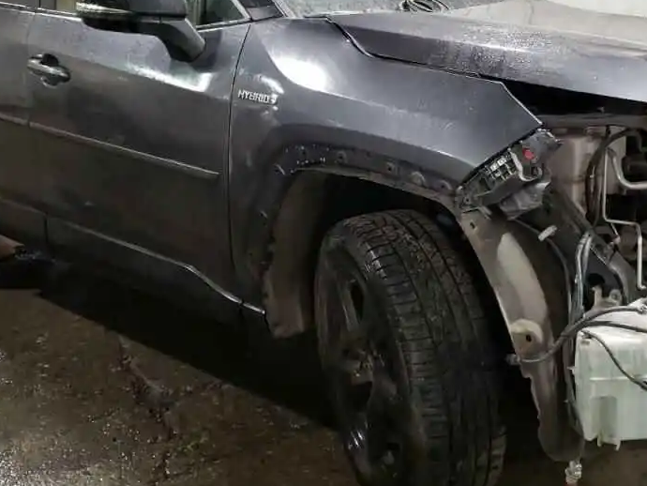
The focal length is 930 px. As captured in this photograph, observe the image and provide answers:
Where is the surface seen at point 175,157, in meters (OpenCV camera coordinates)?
(-0.43, -0.25, 2.71)

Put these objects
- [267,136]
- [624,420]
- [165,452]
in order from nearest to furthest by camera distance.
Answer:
1. [624,420]
2. [267,136]
3. [165,452]

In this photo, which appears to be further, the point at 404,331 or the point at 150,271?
the point at 150,271

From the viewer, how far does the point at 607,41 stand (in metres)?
2.13

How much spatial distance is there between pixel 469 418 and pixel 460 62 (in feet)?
2.79

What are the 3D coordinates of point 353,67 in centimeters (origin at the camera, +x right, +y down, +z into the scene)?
(7, -44, 229)

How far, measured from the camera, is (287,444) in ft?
9.55

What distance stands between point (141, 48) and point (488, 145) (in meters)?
1.27

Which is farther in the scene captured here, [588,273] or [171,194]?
[171,194]

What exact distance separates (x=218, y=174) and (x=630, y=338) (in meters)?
1.21

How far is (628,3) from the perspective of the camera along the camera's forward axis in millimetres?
2728

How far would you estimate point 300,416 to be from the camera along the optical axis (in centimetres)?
307

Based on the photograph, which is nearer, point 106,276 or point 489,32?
point 489,32

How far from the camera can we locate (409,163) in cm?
211

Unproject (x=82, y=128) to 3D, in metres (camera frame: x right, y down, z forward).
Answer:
(-0.78, -0.37, 3.03)

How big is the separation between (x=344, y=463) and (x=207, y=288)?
0.66 m

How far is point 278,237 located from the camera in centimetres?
255

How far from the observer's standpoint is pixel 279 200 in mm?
2472

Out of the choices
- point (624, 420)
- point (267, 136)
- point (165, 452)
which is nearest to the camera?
point (624, 420)

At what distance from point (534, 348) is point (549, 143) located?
0.48 metres

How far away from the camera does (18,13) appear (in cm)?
331

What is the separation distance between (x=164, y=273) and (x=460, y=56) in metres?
1.27

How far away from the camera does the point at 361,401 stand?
2545 millimetres
